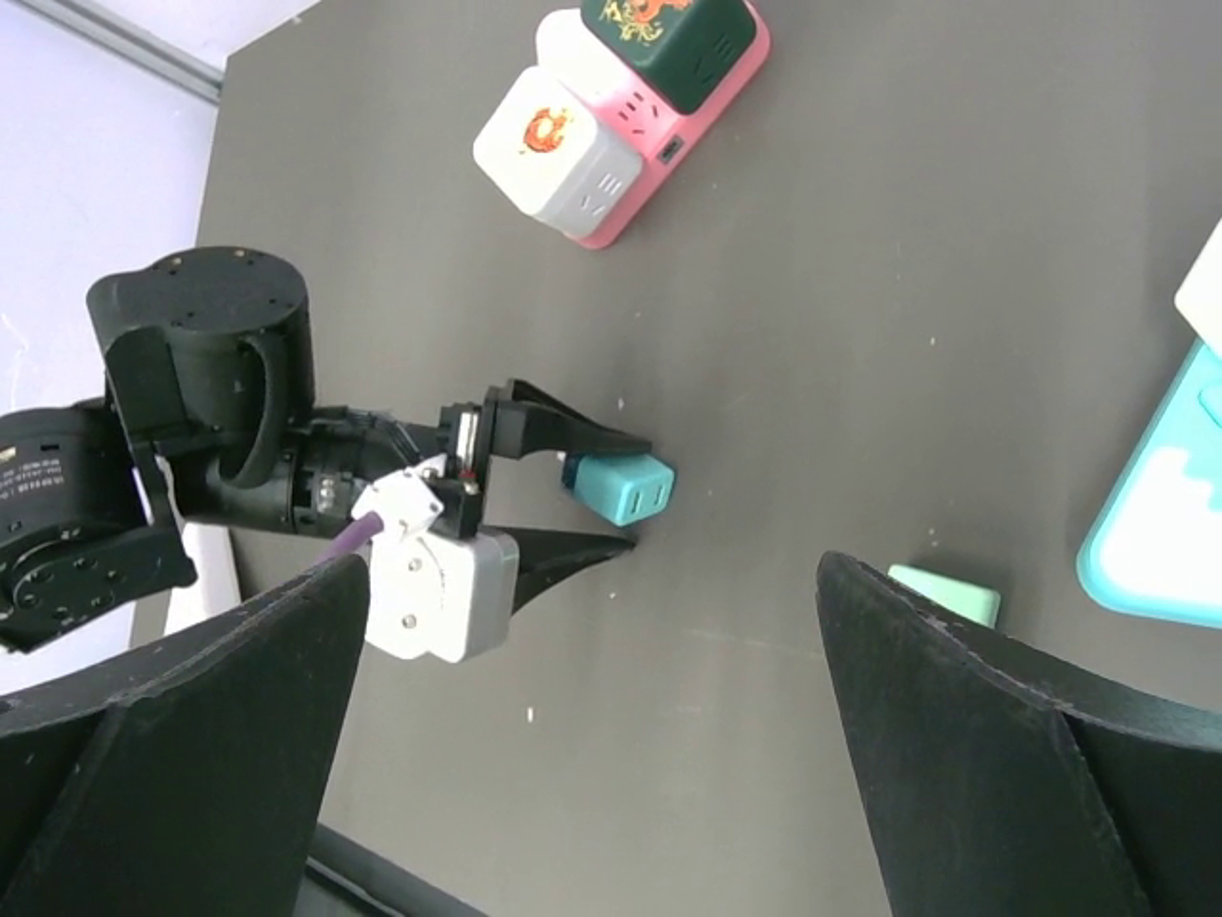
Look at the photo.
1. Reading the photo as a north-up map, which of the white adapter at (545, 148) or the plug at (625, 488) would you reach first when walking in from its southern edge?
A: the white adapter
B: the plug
B
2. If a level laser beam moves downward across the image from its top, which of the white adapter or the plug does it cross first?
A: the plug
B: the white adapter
B
